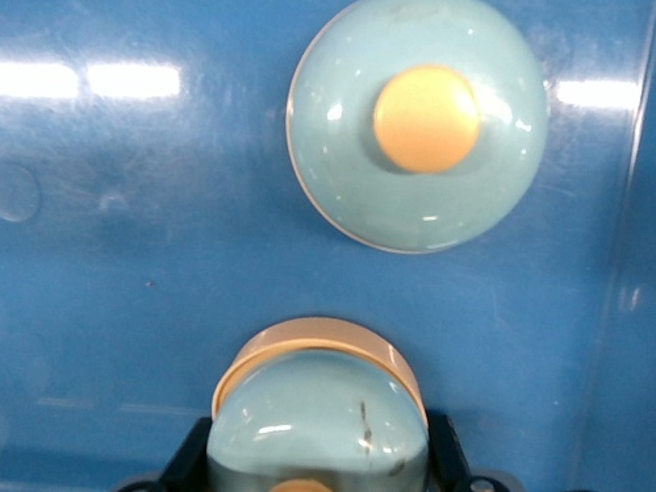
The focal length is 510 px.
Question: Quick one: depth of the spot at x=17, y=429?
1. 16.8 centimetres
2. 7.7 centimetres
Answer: 1

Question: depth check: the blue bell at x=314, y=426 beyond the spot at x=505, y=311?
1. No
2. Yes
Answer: 1

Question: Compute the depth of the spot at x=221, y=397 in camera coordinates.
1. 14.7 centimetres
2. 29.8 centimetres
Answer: 1

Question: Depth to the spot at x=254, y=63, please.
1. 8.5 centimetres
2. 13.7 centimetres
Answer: 2

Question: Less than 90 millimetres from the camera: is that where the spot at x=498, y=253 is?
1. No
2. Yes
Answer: 1

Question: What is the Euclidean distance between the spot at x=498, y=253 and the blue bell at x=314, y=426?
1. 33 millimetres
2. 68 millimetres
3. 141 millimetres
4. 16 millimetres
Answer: 2

